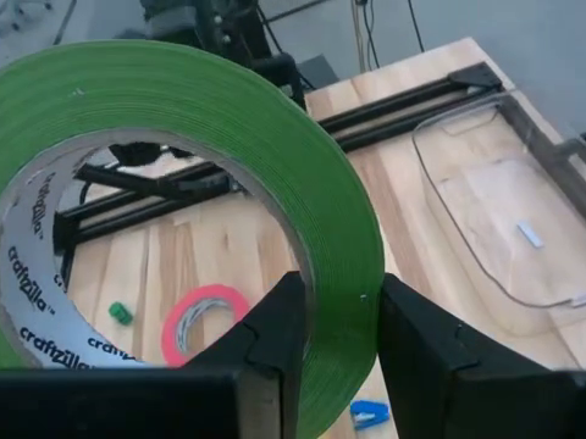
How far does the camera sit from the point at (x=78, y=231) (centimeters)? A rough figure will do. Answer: About 69 cm.
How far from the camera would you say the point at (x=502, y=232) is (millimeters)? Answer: About 475 mm.
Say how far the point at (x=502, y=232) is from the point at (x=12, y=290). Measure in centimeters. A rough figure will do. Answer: About 50 cm.
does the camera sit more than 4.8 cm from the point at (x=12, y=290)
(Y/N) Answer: Y.
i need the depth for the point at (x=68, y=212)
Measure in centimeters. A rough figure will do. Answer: About 71 cm.
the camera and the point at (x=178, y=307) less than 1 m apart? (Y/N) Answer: Y.
